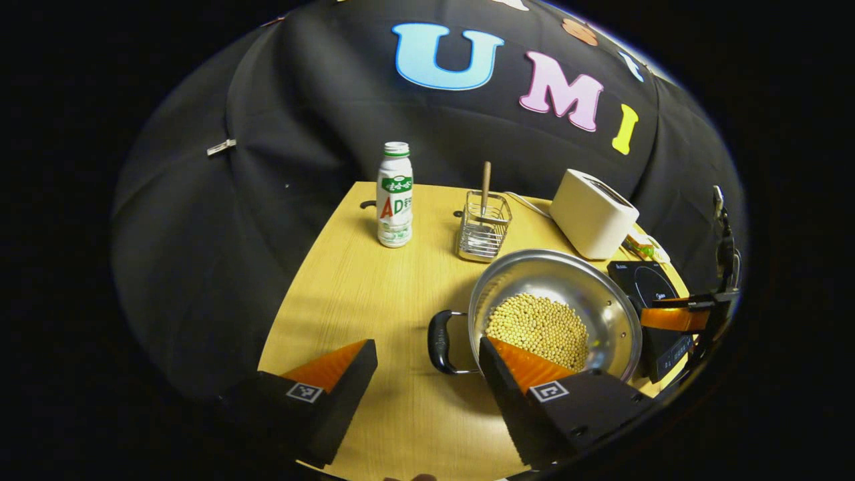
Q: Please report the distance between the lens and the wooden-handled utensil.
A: The wooden-handled utensil sits about 38 centimeters away.
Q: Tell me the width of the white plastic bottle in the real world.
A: About 6 centimeters.
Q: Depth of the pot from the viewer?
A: Roughly 25 centimeters from the viewpoint.
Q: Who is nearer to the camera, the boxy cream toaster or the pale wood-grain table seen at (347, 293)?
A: Going with the pale wood-grain table.
